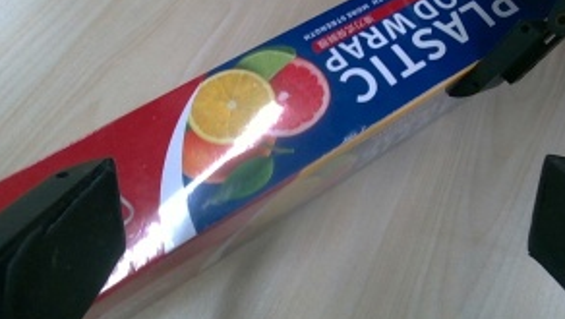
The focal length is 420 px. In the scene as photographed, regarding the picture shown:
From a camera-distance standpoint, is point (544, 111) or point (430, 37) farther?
point (544, 111)

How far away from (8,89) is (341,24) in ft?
0.533

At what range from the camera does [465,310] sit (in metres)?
0.176

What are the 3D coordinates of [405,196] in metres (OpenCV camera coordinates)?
(0.056, 0.017, 0.192)

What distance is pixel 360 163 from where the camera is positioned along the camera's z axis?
7.22 inches

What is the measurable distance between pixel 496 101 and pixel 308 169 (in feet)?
0.423

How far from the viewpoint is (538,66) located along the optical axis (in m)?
0.222

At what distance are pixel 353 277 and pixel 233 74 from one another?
0.098 metres

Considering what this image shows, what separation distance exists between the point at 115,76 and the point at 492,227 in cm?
19.3

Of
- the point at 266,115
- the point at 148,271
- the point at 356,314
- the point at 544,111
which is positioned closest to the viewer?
the point at 148,271

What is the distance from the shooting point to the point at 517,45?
0.487 ft

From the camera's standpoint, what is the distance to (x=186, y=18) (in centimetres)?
22.1

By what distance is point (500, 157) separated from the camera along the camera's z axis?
0.661 ft

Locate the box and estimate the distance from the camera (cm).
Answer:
[339, 95], 14.8 cm

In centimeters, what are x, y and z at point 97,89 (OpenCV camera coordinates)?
(-9.0, -3.4, 20.4)

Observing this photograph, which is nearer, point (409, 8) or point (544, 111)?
point (409, 8)

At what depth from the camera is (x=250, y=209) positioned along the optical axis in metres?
0.138

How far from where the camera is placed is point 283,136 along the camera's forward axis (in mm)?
142
